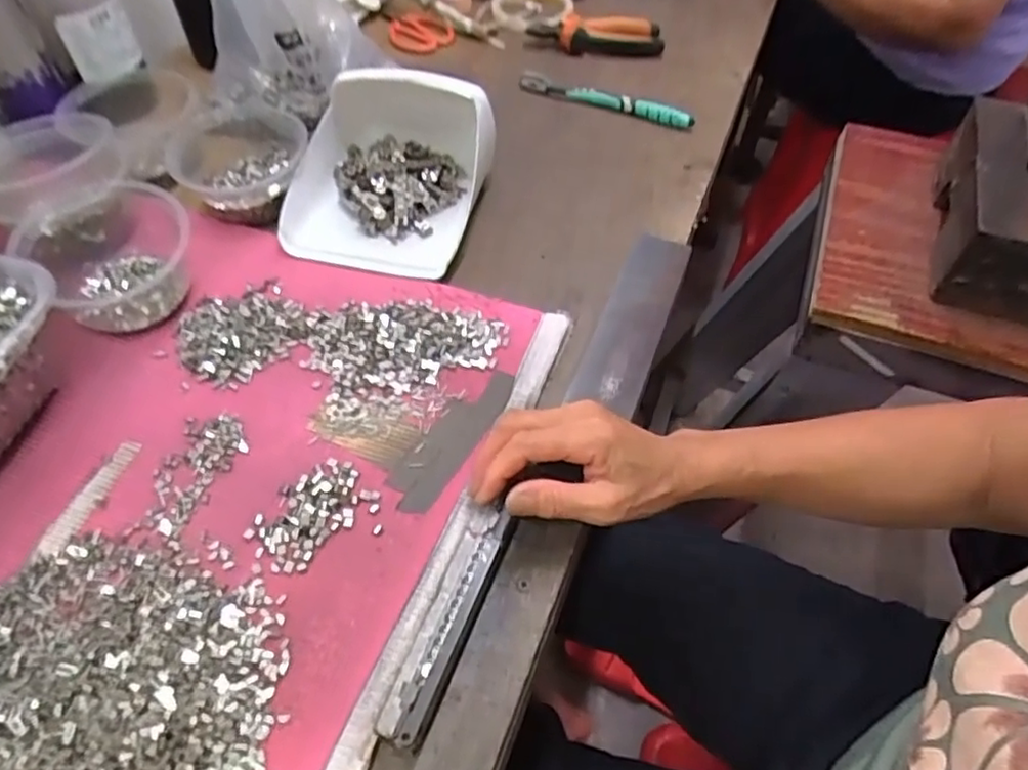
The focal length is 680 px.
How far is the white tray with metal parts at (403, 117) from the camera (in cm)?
56.4
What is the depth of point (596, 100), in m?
0.706
